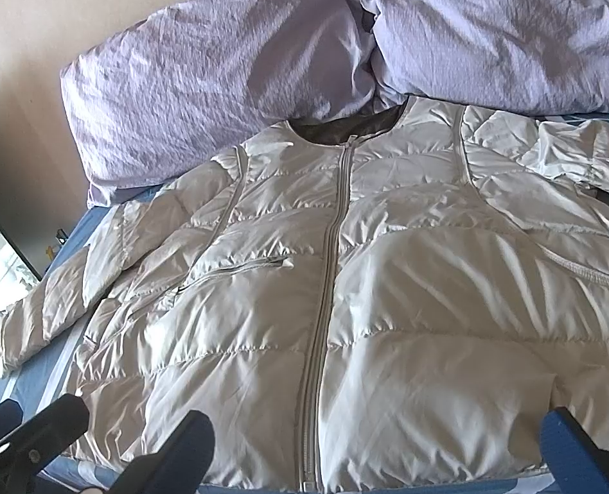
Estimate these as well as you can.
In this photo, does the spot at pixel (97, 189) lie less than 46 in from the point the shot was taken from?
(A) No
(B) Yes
B

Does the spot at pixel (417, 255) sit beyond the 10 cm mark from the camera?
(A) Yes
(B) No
A

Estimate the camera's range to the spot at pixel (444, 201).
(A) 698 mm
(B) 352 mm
B

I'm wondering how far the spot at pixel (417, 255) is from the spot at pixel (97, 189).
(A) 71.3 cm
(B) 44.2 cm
A

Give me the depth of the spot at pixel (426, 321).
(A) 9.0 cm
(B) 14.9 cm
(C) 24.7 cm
C

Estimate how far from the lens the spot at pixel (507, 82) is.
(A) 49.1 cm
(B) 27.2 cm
A

